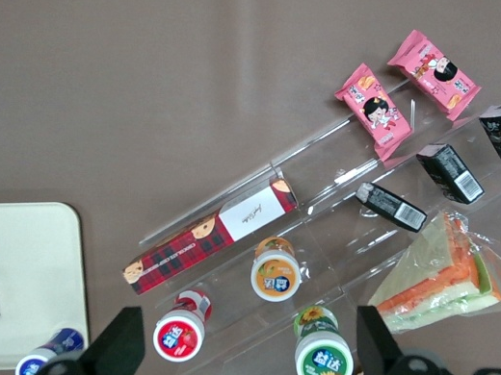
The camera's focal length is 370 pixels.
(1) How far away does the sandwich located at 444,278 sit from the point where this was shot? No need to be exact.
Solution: That's 327 millimeters.
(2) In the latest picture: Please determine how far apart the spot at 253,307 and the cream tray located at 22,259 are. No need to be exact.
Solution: Close to 369 millimeters.
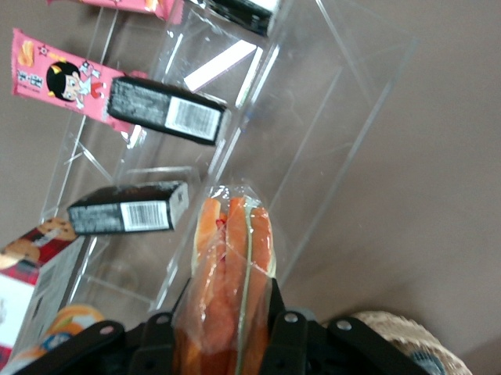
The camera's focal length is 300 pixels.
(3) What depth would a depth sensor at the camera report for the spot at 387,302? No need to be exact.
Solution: 391 millimeters, roughly.
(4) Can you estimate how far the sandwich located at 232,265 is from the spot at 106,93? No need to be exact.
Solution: The distance is about 213 millimeters.
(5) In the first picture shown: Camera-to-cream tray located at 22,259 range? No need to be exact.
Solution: I'd say 605 millimeters.
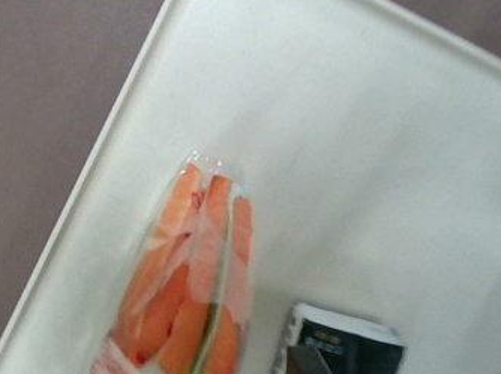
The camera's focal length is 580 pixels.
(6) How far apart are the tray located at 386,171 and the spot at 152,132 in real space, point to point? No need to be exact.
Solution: Somewhere around 119 millimeters.
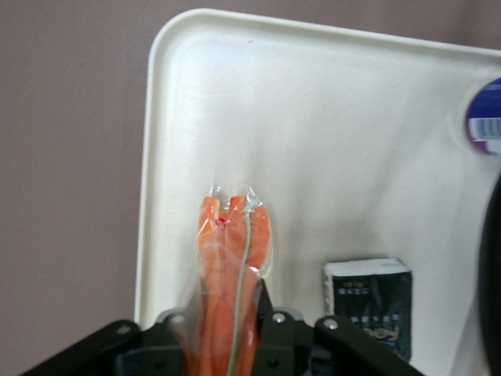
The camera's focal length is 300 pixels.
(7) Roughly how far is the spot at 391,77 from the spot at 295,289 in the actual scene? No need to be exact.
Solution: About 160 millimeters apart.
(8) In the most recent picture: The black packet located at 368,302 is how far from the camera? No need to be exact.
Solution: The camera is 194 millimeters from the black packet located at 368,302.
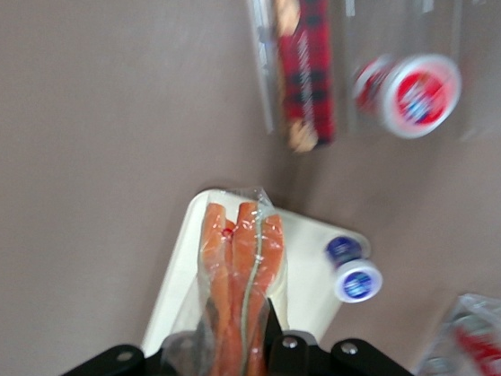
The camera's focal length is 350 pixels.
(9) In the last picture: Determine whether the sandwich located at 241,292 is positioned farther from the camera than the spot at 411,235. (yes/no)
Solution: No
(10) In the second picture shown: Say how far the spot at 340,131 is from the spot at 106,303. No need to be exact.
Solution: I'd say 366 millimeters.
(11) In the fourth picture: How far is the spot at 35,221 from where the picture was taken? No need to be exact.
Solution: Somewhere near 212 millimeters.
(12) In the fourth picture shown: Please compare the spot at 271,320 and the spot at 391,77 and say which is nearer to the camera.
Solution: The spot at 271,320.
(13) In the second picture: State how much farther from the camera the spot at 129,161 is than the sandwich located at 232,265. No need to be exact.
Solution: Depth difference is 215 millimeters.
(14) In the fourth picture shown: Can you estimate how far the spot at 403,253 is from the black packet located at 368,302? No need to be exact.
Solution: The distance is about 49 millimeters.
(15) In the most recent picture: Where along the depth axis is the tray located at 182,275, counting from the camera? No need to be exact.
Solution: 509 millimeters or so.
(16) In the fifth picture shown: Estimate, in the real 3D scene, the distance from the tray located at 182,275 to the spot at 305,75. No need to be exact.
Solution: 340 millimeters
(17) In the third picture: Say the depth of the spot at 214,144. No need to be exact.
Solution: Roughly 292 millimeters from the viewpoint.
